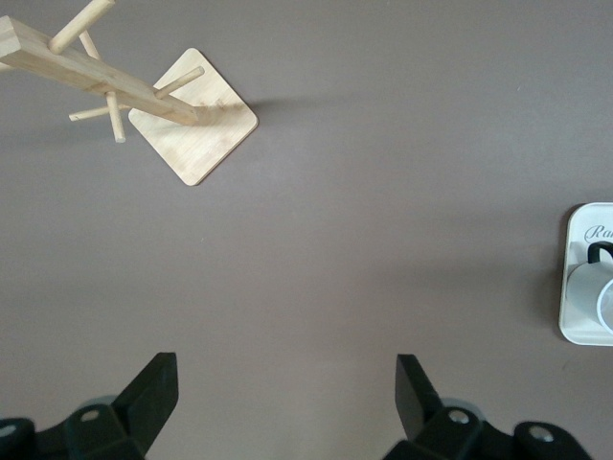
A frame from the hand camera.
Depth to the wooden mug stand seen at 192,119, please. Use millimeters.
Maybe 575 mm.
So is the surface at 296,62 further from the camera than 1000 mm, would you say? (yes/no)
No
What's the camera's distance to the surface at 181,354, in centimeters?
66.1 cm.
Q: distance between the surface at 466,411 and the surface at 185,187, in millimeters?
Best guess: 586 mm.
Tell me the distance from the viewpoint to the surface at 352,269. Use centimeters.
About 60.7 cm from the camera.
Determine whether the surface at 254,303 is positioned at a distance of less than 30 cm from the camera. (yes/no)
No
